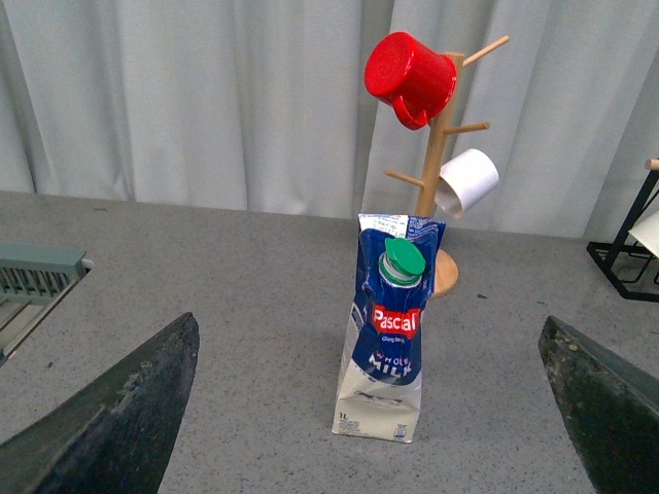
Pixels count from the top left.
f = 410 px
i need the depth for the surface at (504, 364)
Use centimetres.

46.1

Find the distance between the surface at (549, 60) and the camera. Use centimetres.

56.4

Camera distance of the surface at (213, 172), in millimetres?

691

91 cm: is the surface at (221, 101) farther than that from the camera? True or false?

false

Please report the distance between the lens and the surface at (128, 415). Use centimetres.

7.1

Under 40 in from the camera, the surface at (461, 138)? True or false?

true

